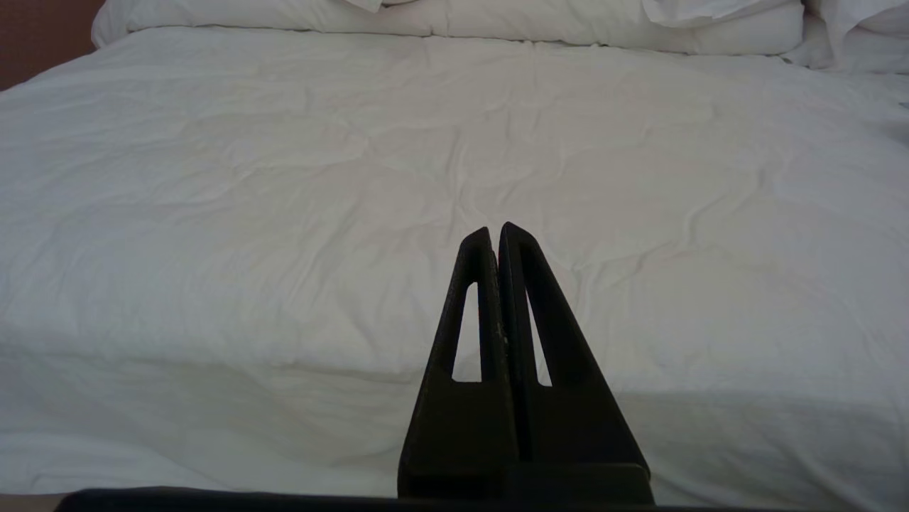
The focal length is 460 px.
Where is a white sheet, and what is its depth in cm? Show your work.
Location: (579, 22)
Edges: (94, 27), (801, 27)
Size in pixels = 801 − 94 = 707 px
Real size ≈ 169.0 cm
Depth = focal length × real size / size in pixels = 460 × 169.0 / 707 = 110.0 cm
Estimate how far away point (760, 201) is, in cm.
63.7
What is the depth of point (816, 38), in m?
1.059
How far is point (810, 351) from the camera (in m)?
0.447
